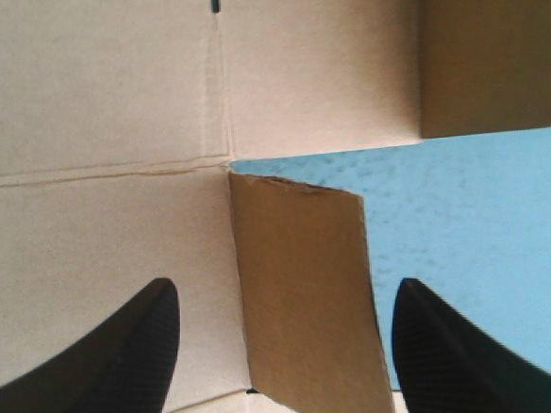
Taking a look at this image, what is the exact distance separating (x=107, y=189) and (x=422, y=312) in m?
0.127

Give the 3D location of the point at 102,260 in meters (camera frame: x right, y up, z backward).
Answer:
(-0.066, -0.021, -0.182)

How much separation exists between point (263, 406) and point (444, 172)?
0.490 ft

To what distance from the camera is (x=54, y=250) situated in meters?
0.174

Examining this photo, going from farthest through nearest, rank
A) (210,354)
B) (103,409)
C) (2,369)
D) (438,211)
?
(438,211)
(210,354)
(2,369)
(103,409)

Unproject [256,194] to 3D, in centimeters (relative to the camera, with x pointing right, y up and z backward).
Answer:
(-0.7, 0.5, -17.9)

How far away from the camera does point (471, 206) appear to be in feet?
0.852

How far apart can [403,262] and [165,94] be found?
0.145m

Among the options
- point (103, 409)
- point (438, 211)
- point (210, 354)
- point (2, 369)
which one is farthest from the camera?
point (438, 211)

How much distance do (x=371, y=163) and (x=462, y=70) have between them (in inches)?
2.34

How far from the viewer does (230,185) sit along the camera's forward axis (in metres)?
0.198

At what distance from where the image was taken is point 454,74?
21.9 centimetres

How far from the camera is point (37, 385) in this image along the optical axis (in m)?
0.074

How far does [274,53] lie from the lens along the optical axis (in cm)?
20.0

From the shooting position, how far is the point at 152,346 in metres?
0.101

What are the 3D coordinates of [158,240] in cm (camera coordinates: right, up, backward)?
(-4.7, -1.4, -18.9)

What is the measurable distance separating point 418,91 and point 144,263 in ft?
0.517

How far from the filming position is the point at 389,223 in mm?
237

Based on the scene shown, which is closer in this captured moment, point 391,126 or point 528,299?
point 391,126

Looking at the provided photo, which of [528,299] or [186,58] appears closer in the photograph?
[186,58]

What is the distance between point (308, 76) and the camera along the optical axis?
209 mm

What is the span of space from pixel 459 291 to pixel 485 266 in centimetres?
2.3

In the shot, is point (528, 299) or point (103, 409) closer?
point (103, 409)
